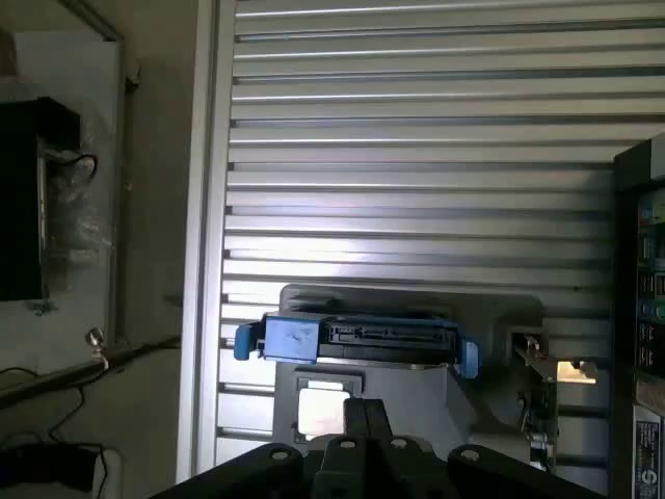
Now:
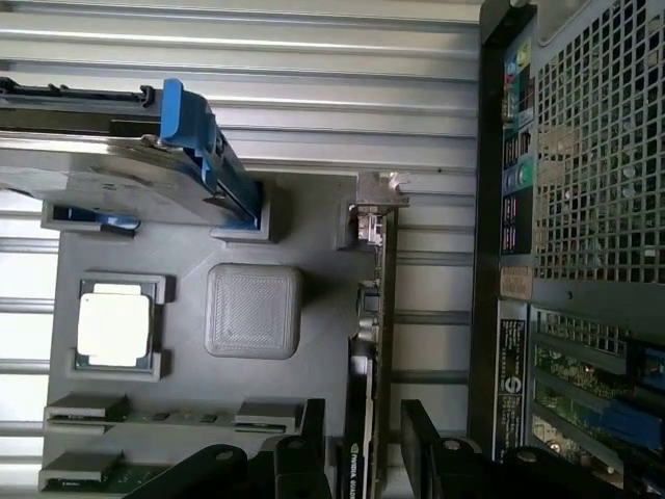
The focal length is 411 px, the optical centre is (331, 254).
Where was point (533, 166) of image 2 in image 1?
out of view
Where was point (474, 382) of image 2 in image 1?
[613, 470]
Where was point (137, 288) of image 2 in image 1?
[340, 385]
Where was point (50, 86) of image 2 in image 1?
[382, 331]
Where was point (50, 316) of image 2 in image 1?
[272, 398]
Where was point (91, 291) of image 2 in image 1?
[307, 386]
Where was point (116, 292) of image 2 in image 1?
[325, 388]
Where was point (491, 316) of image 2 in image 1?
[628, 417]
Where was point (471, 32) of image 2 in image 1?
[603, 169]
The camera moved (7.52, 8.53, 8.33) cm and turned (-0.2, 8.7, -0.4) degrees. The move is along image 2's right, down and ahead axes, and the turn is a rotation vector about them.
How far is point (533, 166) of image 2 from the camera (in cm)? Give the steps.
Match in image 1: out of view, so can't triangulate
Depth ≈ 22.1 cm
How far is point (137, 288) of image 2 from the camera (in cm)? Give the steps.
Match in image 1: (340, 385)
Lens distortion: small
Without the rotation = (340, 385) rotated by (0.2, -8.7, 0.4) degrees = (276, 384)
Disparity in x = 276 - 137 = 139 px
Pixels from centre = 276 - 331 = -55 px
Depth = (focal length * move right - pixels from centre * move ahead) / disparity = (411 * 7.52 - (-55) * 8.33) / 139 = (3090.72 - (-458.15)) / 139 = 3548.87 / 139 = 25.5 cm
